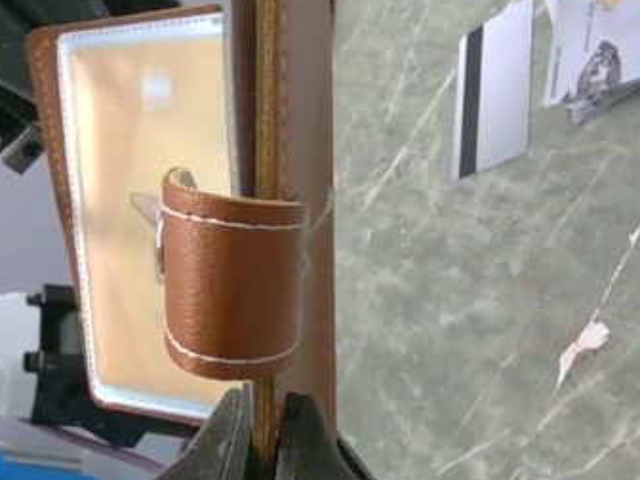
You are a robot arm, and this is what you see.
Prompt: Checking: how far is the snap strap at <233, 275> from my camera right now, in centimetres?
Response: 10.8 cm

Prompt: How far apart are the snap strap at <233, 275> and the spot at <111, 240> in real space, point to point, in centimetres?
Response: 10.9 cm

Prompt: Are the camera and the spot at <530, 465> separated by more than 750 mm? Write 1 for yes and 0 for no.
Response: 0

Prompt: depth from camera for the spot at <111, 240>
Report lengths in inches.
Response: 8.2 in

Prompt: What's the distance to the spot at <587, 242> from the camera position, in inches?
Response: 13.8 in

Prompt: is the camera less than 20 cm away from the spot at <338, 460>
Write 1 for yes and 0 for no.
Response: 1

